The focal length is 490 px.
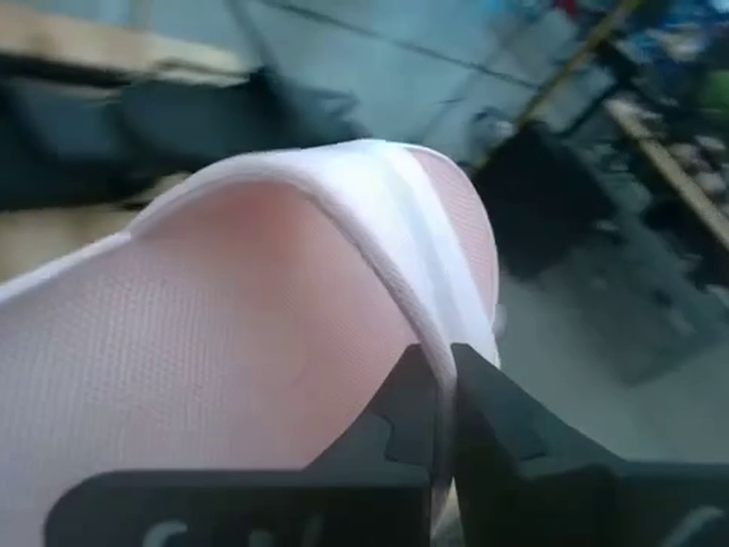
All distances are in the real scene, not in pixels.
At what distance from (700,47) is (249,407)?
3.621 meters

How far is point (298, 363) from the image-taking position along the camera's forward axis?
14.1 centimetres

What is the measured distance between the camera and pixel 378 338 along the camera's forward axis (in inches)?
5.51

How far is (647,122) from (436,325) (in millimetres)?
2833

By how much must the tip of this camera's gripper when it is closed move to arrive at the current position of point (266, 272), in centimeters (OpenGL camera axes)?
(-4.4, 1.9, -2.9)

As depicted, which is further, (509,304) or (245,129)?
(509,304)

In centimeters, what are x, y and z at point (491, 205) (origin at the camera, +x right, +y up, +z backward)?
(64.3, 34.1, -245.4)

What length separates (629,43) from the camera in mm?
2606

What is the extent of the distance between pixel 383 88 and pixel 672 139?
1546mm

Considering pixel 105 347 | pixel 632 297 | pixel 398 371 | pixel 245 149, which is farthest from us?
pixel 632 297

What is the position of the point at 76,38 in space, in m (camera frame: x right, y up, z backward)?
(-0.338, 0.277, -0.600)

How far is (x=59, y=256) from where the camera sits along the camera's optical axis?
0.450 metres

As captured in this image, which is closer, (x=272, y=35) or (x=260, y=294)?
(x=260, y=294)

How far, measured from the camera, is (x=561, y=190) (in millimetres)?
2249

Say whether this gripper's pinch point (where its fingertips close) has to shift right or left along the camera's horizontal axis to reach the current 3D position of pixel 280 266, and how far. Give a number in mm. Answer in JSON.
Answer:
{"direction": "left", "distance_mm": 40}

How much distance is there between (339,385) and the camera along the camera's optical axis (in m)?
0.140

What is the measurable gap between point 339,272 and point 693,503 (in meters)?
0.110

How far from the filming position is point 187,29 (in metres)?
2.125

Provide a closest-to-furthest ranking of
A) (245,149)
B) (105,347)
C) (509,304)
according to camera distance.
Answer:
(105,347) → (245,149) → (509,304)

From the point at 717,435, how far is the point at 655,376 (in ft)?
1.944

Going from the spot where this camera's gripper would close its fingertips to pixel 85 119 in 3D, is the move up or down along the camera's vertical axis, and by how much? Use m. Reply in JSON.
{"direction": "up", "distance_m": 0.164}

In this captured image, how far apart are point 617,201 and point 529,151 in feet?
1.542

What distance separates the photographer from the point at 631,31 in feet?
8.581

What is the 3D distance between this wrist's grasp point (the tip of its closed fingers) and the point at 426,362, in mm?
15

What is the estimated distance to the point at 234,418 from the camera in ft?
0.442

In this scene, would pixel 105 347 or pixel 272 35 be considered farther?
pixel 272 35

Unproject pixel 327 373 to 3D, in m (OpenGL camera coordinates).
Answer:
(-0.010, -0.028, -0.141)
